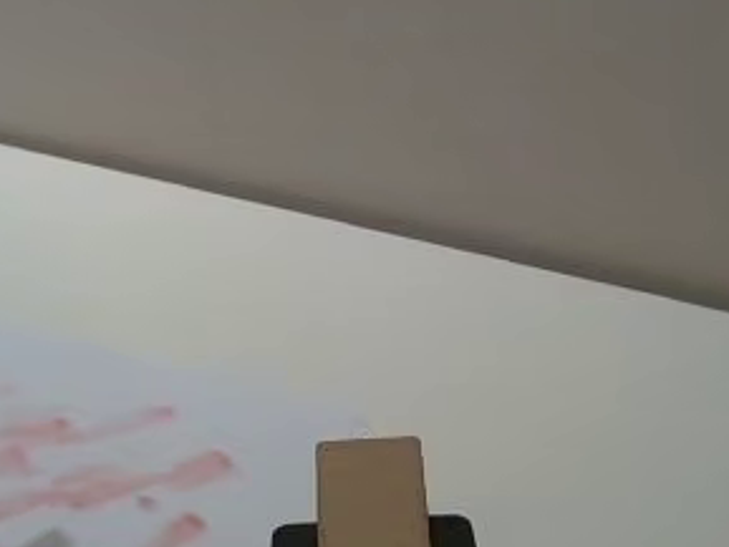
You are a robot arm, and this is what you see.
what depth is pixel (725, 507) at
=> 331 mm.
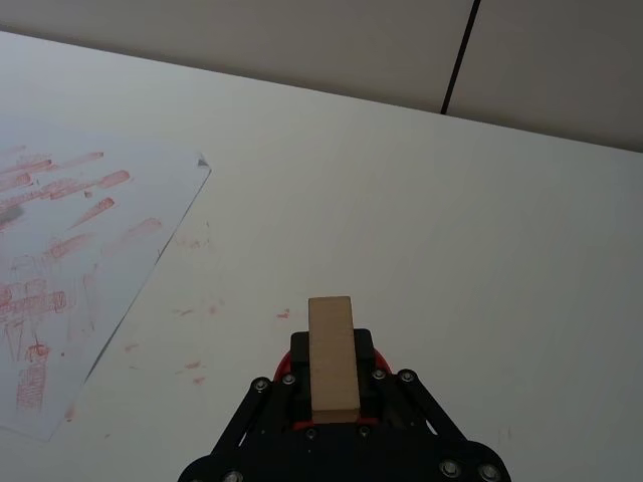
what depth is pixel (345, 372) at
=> 142 mm.
